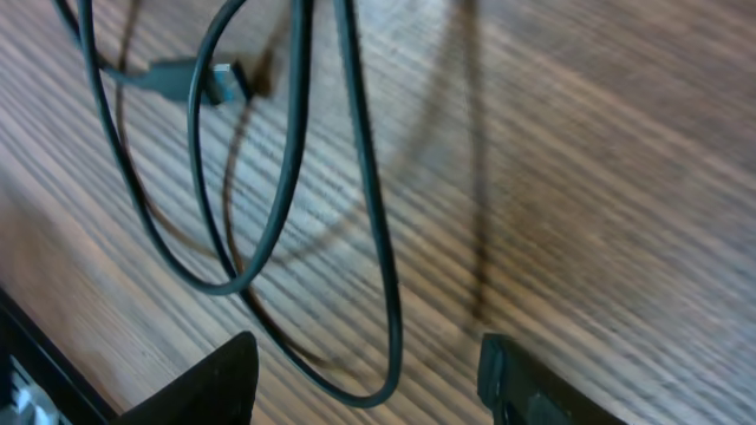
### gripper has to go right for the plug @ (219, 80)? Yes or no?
No

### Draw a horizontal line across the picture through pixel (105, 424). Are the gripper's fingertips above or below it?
Above

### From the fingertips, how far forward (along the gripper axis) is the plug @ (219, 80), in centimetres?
Approximately 5.5 centimetres

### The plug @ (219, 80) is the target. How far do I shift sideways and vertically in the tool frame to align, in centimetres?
Left: 4.9 centimetres, up: 5.9 centimetres

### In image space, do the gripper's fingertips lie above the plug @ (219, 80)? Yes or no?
No

